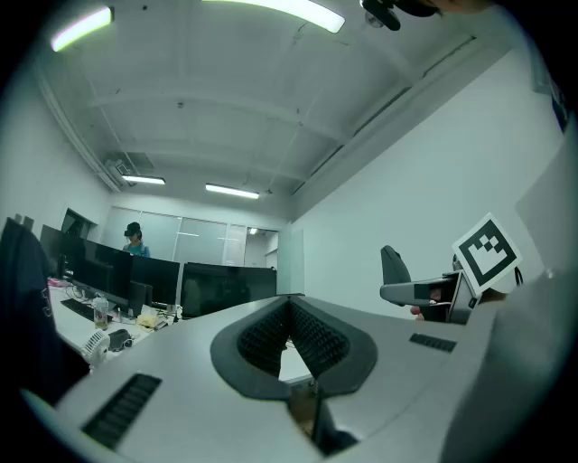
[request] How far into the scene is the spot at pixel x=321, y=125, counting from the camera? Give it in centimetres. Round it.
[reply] 222 cm.
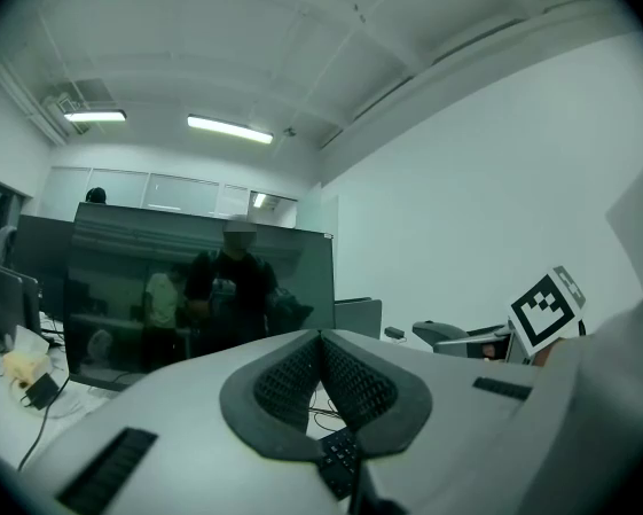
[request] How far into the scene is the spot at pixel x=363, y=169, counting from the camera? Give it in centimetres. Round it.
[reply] 223 cm.
